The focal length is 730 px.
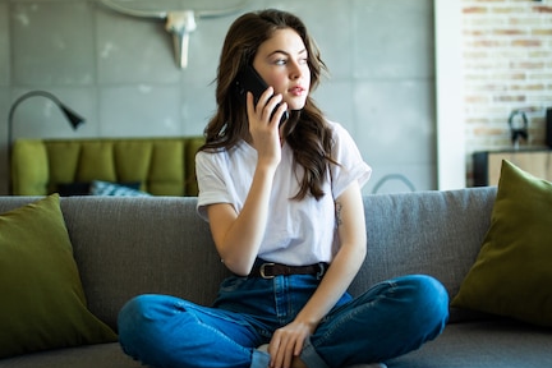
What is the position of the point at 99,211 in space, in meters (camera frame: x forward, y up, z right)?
(2.04, -0.08, -0.50)

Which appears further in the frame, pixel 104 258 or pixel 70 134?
pixel 70 134

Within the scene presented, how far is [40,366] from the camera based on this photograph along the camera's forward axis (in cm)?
163

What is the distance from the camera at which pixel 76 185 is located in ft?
14.5

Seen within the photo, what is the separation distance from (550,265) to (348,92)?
324cm

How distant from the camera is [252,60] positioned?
1974 mm

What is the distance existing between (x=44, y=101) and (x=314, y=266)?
11.7 ft

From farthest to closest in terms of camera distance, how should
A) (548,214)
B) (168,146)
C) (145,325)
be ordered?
1. (168,146)
2. (548,214)
3. (145,325)

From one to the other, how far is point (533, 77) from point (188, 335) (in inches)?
163

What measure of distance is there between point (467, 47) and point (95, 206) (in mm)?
3578

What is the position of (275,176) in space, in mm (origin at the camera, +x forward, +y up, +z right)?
(1929, 19, -2)

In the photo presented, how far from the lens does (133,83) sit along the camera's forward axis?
16.0 feet

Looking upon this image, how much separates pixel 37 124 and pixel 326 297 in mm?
3672

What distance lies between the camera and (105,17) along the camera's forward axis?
16.0ft

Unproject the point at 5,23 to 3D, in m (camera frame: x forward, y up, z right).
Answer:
(4.86, 1.06, -1.79)

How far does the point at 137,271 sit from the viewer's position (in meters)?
1.98

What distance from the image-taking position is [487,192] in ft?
6.79

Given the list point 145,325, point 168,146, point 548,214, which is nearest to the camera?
point 145,325

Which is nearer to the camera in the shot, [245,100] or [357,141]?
[245,100]

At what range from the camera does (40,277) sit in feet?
5.84

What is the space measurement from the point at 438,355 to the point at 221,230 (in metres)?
0.60

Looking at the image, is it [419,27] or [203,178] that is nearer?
[203,178]

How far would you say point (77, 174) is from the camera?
4.62m
